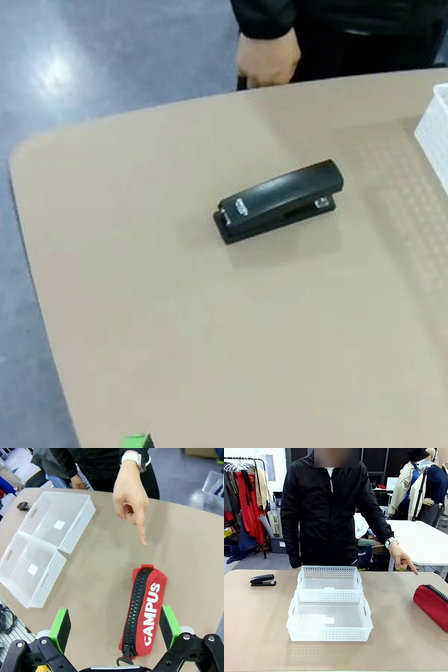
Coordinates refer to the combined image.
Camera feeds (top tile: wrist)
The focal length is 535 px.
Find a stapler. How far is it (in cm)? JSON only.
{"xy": [277, 201], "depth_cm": 45.8}
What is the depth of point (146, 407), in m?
0.418
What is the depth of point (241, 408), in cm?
43.4
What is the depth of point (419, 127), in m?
0.569
